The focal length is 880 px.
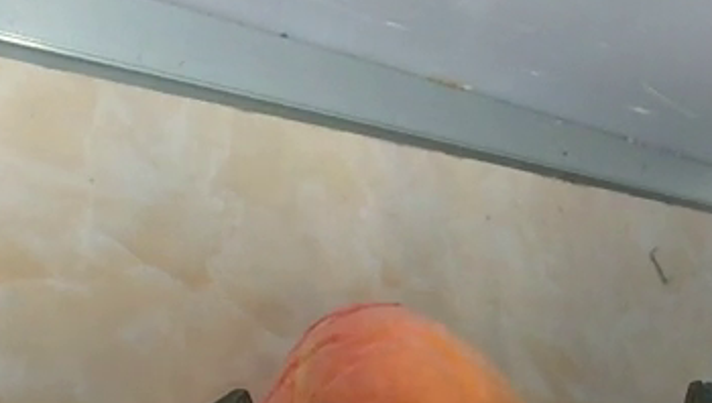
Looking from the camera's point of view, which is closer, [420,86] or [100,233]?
[100,233]

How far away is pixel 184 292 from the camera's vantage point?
0.192m

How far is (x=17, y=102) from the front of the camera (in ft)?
0.603

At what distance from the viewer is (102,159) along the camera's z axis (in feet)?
0.627

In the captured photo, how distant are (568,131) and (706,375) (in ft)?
0.359

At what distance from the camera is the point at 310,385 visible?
0.153 m

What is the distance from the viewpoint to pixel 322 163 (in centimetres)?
23.0

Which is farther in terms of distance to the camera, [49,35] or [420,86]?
[420,86]

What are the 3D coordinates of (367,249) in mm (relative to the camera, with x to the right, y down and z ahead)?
(4, 13, 230)

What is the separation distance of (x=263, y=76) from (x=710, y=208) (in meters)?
0.250

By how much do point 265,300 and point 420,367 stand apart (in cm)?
6.2

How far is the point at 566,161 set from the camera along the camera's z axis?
0.333 m

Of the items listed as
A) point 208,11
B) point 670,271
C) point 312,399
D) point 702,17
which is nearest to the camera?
point 312,399

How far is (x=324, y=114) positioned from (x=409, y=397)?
0.124m

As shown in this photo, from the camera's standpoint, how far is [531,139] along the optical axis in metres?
0.323

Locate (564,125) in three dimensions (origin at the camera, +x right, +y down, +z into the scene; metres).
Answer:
(0.082, -0.030, 0.342)

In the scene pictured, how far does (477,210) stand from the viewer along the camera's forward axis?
264 millimetres

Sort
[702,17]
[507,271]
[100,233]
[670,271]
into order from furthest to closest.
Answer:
[670,271] > [702,17] > [507,271] > [100,233]

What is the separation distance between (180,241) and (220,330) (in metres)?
0.021

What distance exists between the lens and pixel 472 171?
268 mm

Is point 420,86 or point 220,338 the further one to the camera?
point 420,86

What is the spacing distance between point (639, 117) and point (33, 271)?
0.254m

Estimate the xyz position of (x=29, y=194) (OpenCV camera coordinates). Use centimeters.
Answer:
(-6.2, -0.1, 17.9)
